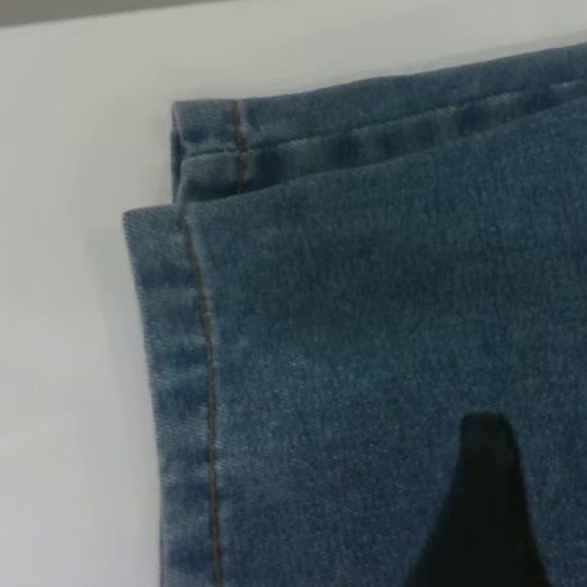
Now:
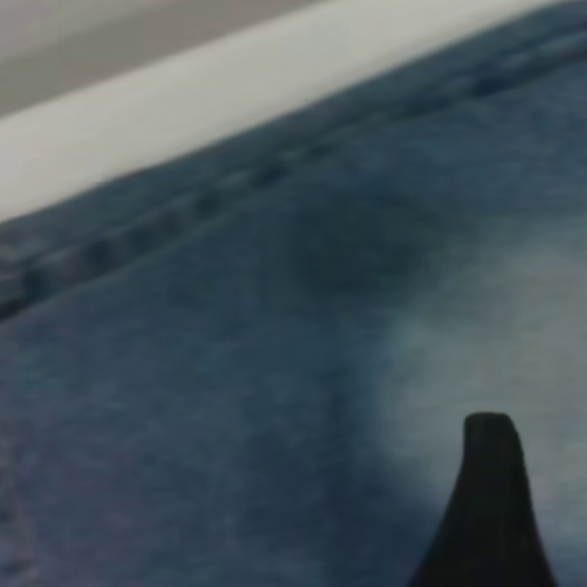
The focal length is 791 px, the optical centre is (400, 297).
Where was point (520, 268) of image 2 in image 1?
out of view
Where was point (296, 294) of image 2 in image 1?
[571, 225]
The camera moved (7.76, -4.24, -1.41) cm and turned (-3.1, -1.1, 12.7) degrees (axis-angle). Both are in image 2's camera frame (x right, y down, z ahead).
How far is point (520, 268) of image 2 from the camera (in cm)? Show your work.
Same point in image 1: out of view, so can't triangulate
Estimated depth ≈ 23.3 cm
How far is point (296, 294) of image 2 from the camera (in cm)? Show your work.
Same point in image 1: (571, 225)
Lens distortion: small
With the camera's turn undone = (571, 225) rotated by (3.1, 1.1, -12.7) degrees = (563, 143)
Disparity in x = 563 - 296 = 267 px
Pixels from centre = 563 - 400 = 163 px
Depth = (focal length * move right - pixels from centre * move ahead) / disparity = (791 * 7.76 - 163 * (-1.41)) / 267 = (6138.16 - (-229.83)) / 267 = 6367.99 / 267 = 23.9 cm
